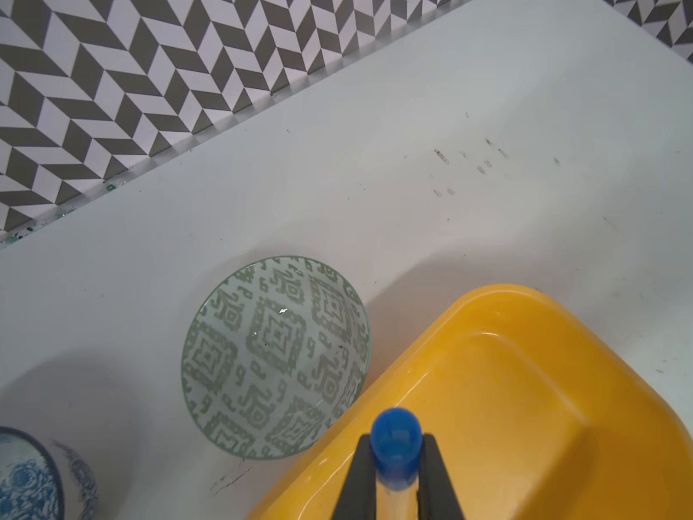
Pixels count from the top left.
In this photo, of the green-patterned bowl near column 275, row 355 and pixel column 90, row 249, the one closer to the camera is the green-patterned bowl near column 275, row 355.
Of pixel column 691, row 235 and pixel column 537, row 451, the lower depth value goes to pixel column 537, row 451.
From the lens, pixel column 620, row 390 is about 163 mm away.
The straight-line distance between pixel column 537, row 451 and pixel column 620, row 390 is 67 mm.
